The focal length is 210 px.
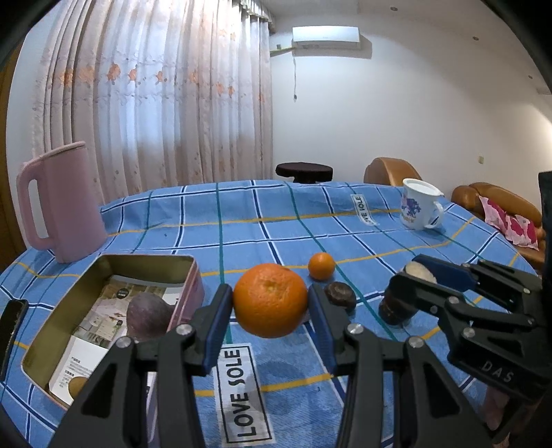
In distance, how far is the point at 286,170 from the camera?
2037mm

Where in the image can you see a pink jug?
[59, 203]

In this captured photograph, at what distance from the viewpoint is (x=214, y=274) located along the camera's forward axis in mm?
265

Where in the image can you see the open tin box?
(188, 272)

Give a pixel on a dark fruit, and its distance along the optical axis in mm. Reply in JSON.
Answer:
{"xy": [340, 293], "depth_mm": 204}

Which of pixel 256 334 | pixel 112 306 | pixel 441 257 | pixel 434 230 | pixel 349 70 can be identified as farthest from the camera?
pixel 349 70

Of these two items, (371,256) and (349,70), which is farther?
(349,70)

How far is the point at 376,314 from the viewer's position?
0.657 ft

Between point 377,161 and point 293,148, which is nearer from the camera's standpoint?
point 377,161

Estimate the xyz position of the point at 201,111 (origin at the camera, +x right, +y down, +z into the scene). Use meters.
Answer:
(-0.492, -0.901, 1.277)

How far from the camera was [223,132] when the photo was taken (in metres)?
1.593

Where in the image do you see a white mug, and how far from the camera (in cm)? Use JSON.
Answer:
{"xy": [420, 209], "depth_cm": 37.1}

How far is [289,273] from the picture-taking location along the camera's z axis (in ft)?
0.406

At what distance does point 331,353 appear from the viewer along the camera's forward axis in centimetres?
6.9

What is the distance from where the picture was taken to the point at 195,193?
1.385ft

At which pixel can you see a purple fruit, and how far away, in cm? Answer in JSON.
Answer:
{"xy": [148, 316], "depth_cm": 14.4}

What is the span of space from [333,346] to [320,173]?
210.5cm

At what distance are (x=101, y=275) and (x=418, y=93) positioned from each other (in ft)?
9.952

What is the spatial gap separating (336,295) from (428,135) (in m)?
2.791

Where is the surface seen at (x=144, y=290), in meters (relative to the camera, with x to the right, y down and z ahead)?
(-0.159, 0.069, 0.226)

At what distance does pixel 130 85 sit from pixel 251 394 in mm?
1324

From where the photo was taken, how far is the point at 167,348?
6.3cm
